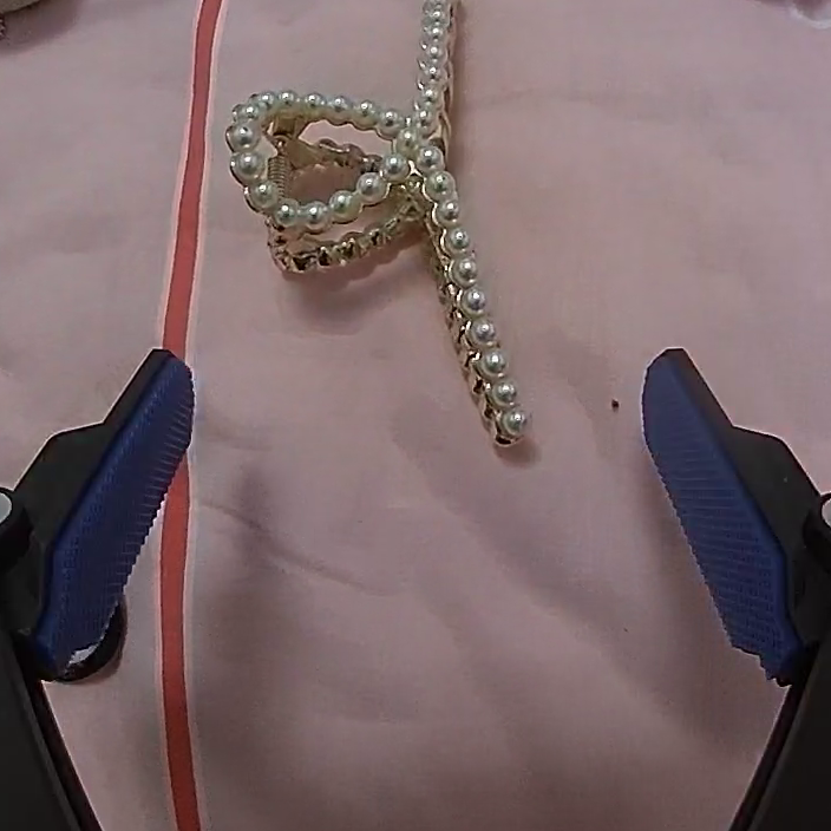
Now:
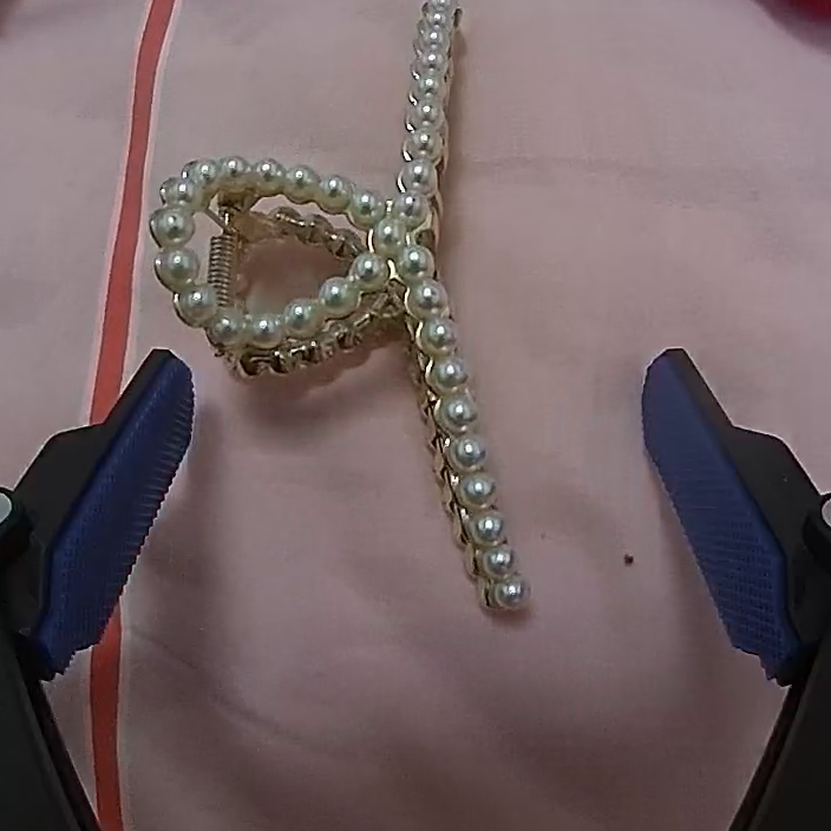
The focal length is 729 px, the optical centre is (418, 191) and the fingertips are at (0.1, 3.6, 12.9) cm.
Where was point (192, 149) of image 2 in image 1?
[253, 89]
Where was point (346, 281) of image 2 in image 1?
[377, 175]
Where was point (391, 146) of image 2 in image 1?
[409, 91]
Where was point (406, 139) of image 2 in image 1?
[419, 73]
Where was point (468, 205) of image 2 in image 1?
[472, 133]
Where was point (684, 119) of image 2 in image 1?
[647, 60]
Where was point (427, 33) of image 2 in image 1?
out of view
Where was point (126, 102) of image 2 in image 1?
[188, 72]
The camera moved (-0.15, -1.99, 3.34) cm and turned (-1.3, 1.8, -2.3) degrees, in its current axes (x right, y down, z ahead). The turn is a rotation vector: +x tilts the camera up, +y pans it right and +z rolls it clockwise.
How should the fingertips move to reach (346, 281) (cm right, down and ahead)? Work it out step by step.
Match in image 1: (377, 175)
Lens distortion: small
Corrected for the turn = (377, 175) rotated by (1.3, -1.8, 2.3) degrees = (355, 156)
Disparity in y = 156 - 281 = -125 px
Pixels from centre = 156 - 191 = -35 px
Depth = (focal length × move down - pixels from centre × move ahead) / disparity = (729 × (-1.99) - (-35) × 3.34) / (-125) = (-1450.71 - (-116.9)) / (-125) = -1333.81 / (-125) = 10.7 cm
Right of the camera = (x - centre x) × depth / focal length = (346 - 418) × 10.7 / 729 = -1.1 cm
Down from the camera = (y - centre y) × depth / focal length = (281 - 191) × 10.7 / 729 = 1.3 cm
Offset = (right, down, depth) - fingertips = (-1.1, 1.3, 10.7) - (0.1, 3.6, 12.9) = (-1.2, -2.3, -2.2) cm
Between the fingers? no
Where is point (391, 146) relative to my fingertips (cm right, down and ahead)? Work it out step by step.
Match in image 1: (409, 91)
Lens distortion: small
Corrected for the turn = (409, 91) rotated by (1.3, -1.8, 2.3) degrees = (390, 73)
Disparity in y = 73 - 146 = -73 px
Pixels from centre = 73 - 191 = -118 px
Depth = (focal length × move down - pixels from centre × move ahead) / disparity = (729 × (-1.99) - (-118) × 3.34) / (-73) = (-1450.71 - (-394.12)) / (-73) = -1056.59 / (-73) = 14.5 cm
Right of the camera = (x - centre x) × depth / focal length = (391 - 418) × 14.5 / 729 = -0.5 cm
Down from the camera = (y - centre y) × depth / focal length = (146 - 191) × 14.5 / 729 = -0.9 cm
Offset = (right, down, depth) - fingertips = (-0.5, -0.9, 14.5) - (0.1, 3.6, 12.9) = (-0.6, -4.5, 1.6) cm
Between the fingers? no
